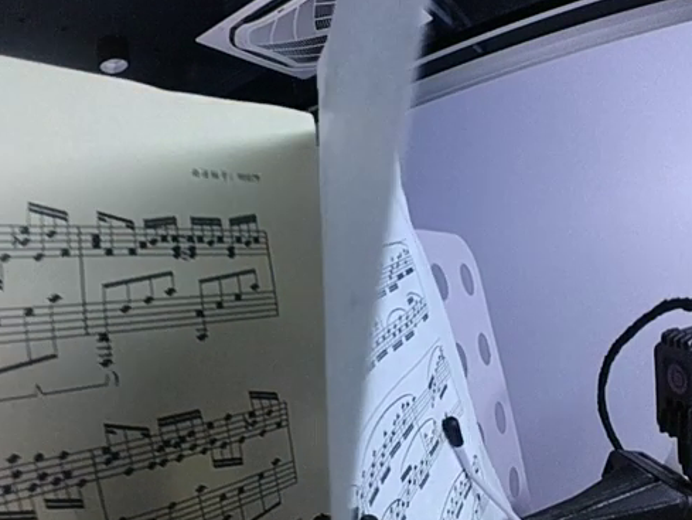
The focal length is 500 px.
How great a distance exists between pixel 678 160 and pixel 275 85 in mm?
3050

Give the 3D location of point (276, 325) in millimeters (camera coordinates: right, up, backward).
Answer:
(-19, -17, -133)

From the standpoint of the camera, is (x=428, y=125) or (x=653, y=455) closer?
(x=653, y=455)

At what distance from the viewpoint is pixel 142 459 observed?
92 mm

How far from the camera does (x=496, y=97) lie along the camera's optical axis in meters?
0.67

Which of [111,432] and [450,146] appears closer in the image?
[111,432]

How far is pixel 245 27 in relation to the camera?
2455mm

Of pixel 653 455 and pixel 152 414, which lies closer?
pixel 152 414

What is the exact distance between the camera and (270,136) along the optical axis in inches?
5.80

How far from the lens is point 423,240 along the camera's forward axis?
0.26m

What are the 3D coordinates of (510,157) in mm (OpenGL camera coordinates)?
(227, 142, -660)

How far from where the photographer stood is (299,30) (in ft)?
8.31

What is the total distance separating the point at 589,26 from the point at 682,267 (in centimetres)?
241.9

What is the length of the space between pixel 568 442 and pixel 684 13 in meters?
2.56

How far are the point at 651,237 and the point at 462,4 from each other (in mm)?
2653

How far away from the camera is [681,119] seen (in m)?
0.52

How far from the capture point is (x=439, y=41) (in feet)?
9.49

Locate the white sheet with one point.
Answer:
[411, 415]
